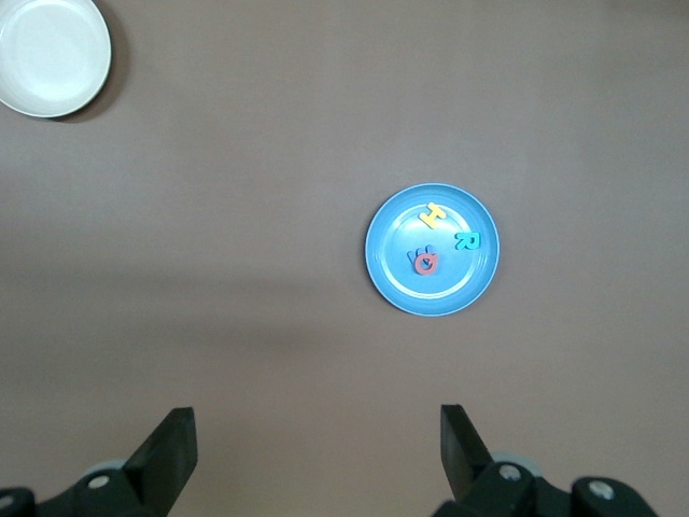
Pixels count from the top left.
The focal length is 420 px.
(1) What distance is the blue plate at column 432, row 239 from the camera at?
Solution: 24.9 in
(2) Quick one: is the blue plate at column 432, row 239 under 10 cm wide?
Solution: no
